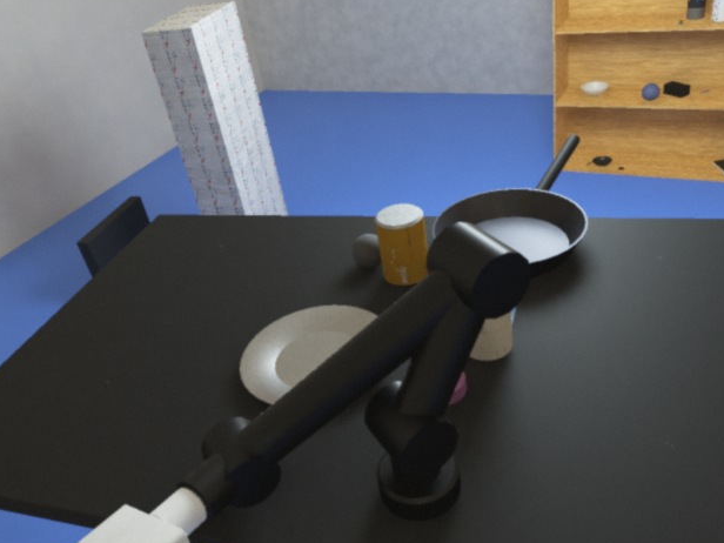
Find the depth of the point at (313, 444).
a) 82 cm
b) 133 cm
a) 82 cm
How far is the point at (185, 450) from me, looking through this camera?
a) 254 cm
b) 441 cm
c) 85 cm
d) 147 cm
c) 85 cm
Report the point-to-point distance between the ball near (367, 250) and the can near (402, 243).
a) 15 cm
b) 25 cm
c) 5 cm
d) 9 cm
d) 9 cm
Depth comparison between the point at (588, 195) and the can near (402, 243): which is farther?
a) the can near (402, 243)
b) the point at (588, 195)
b) the point at (588, 195)
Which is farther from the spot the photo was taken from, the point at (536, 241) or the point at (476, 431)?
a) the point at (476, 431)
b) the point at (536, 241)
b) the point at (536, 241)
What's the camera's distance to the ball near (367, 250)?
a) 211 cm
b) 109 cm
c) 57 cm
b) 109 cm
